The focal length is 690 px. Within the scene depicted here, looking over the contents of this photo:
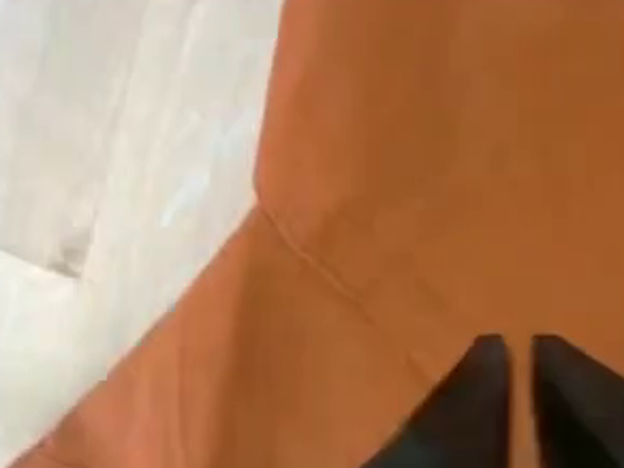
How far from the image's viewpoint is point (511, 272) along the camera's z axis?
160 millimetres

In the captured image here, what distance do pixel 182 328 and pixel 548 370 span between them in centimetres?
12.2

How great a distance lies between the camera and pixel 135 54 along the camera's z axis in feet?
0.60

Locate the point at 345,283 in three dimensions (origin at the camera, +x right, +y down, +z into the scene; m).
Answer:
(0.009, 0.012, 0.176)

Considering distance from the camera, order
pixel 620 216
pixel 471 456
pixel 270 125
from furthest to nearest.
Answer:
1. pixel 270 125
2. pixel 620 216
3. pixel 471 456

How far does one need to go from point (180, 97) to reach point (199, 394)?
7.7cm

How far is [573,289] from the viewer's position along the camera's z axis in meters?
0.16

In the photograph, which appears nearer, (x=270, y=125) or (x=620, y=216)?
(x=620, y=216)

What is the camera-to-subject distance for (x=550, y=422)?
8.8cm

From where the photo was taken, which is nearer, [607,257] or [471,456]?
[471,456]

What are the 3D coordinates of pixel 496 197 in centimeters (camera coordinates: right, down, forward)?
(4.4, -0.9, 15.9)

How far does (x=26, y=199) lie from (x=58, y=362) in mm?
45

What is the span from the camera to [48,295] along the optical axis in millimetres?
205

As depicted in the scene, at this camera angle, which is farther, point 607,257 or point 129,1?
point 129,1

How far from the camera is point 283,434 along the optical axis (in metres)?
0.19

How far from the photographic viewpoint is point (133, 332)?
0.20 m

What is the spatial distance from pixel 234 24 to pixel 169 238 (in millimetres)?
56

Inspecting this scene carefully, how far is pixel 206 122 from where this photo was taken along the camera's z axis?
0.18m

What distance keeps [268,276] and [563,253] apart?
74 millimetres

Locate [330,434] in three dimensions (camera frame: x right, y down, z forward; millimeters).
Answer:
(5, 53, 185)

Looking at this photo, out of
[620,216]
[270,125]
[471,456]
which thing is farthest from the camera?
[270,125]

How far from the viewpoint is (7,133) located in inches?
7.89

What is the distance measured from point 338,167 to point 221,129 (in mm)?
31
